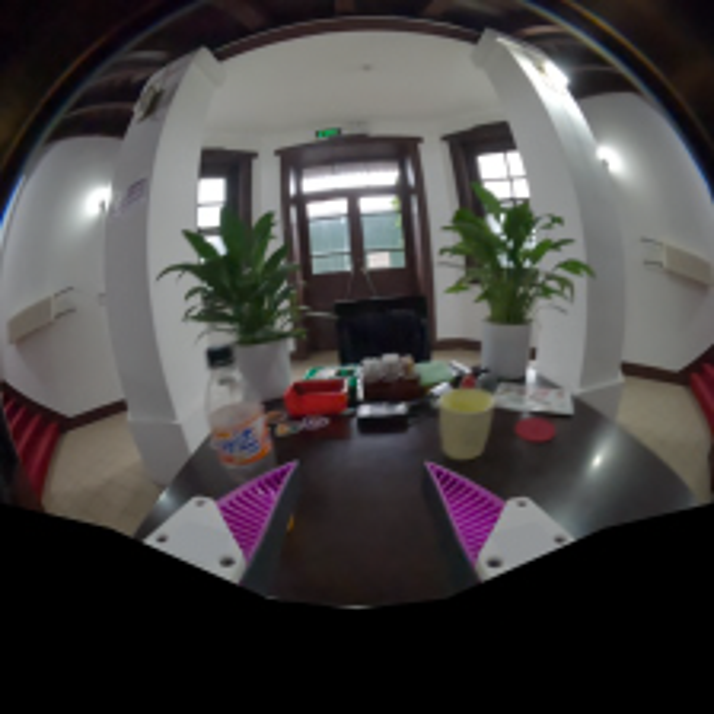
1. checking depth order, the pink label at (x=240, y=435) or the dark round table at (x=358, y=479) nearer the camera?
pink label
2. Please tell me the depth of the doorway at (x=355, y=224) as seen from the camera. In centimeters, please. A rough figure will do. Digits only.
357
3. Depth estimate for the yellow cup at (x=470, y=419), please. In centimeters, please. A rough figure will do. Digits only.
42
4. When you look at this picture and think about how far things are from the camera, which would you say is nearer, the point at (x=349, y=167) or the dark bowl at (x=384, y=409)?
dark bowl at (x=384, y=409)
